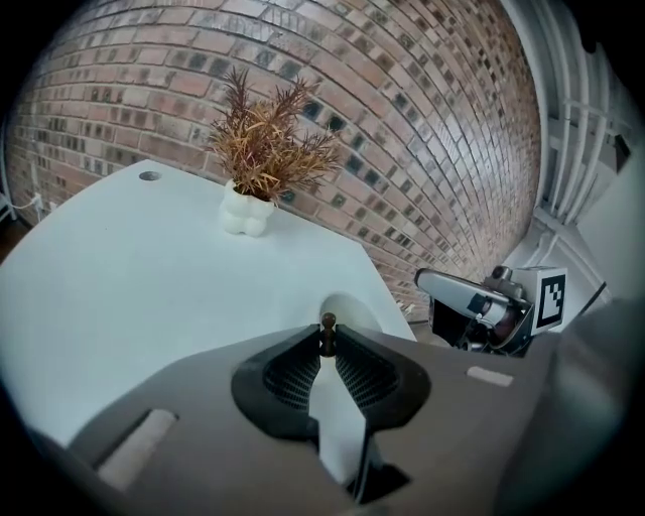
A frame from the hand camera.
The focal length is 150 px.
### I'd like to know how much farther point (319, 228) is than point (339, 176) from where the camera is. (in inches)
3.2 in.

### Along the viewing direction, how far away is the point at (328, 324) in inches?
4.2 in.

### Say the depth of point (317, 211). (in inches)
19.3 in.

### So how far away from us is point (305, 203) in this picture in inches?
18.2 in.

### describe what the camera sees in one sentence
A gripper holds a small brown object over a white table with a reddish-brown plant in a white pot, next to a brick wall and what looks like another robot gripper.

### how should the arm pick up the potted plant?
Grip it gently by the pot rather than the leaves, and keep it upright.

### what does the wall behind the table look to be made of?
Brick

